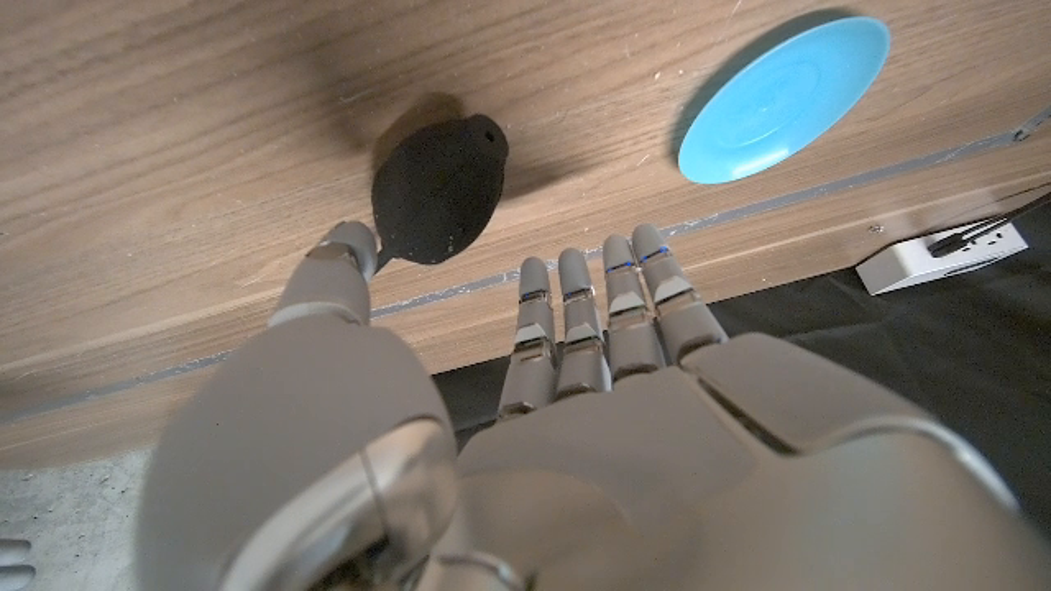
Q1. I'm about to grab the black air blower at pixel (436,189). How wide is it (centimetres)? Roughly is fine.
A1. 6 centimetres

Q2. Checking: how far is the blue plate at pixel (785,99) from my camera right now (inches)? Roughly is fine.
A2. 8 inches

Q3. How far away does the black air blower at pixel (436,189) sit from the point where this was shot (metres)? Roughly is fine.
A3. 0.15 metres

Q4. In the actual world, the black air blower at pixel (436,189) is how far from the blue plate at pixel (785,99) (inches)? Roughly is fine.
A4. 8 inches

